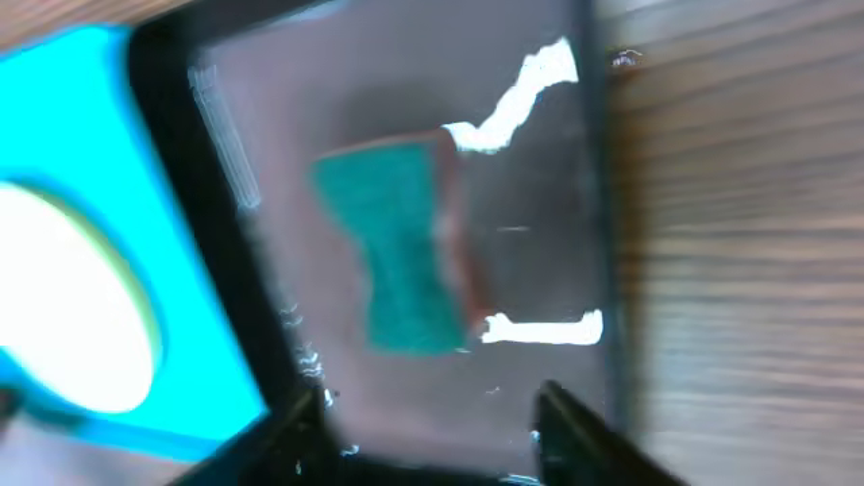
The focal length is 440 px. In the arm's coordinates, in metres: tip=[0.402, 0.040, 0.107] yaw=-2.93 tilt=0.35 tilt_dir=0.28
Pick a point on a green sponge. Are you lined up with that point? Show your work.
Green sponge: at (375, 188)
Where the gripper would land: (517, 219)
Gap right in the picture ≈ -0.064 m
Gap up in the picture ≈ 0.008 m
Picture right, in the arm's axes = (cos(yaw), sin(yaw)) = (cos(-2.93), sin(-2.93)) = (-0.978, -0.210)
Picture up, in the arm's axes = (-sin(yaw), cos(yaw)) = (0.210, -0.978)
Move = gap right · picture right + gap up · picture up = -0.064 · (-0.978, -0.210) + 0.008 · (0.210, -0.978) = (0.064, 0.006) m
Target = tip + move = (0.402, 0.040) + (0.064, 0.006) = (0.466, 0.046) m
Length of the move = √(0.064² + 0.006²) = 0.064 m
Lined up (within 0.02 m)? 0.064 ≥ 0.02, so no
